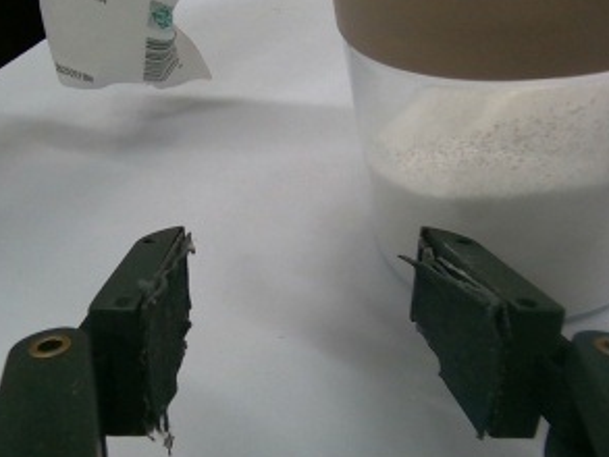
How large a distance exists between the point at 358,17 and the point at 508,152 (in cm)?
3.8

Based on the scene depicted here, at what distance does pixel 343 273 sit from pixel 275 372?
4.1 centimetres

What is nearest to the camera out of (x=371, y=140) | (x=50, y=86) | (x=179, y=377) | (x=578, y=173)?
(x=578, y=173)

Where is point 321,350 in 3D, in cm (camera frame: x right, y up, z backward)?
(0.5, -3.7, -13.7)

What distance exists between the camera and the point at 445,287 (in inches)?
3.35

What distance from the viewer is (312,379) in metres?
0.131

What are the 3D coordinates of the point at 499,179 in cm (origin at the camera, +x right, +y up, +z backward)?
(3.9, 1.0, -9.4)

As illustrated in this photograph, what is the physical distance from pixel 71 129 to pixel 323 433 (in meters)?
0.244

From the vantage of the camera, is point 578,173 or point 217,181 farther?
point 217,181

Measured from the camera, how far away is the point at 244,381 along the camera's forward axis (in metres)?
0.135

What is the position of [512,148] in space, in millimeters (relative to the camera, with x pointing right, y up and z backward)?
(38, 15, -87)

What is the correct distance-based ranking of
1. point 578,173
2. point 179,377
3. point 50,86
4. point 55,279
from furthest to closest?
point 50,86, point 55,279, point 179,377, point 578,173

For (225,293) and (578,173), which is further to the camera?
(225,293)

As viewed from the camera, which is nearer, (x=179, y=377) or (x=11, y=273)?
(x=179, y=377)

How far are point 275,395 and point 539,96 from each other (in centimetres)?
9.9

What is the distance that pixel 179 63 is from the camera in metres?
0.253

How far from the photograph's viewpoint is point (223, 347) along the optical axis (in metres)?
0.144

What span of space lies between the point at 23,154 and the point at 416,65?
26.6 centimetres

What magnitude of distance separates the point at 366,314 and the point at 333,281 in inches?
0.67

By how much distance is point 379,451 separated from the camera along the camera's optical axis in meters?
0.115

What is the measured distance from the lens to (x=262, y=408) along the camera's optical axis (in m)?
0.128

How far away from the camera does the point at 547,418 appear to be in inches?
2.77

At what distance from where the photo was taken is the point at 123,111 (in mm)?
273
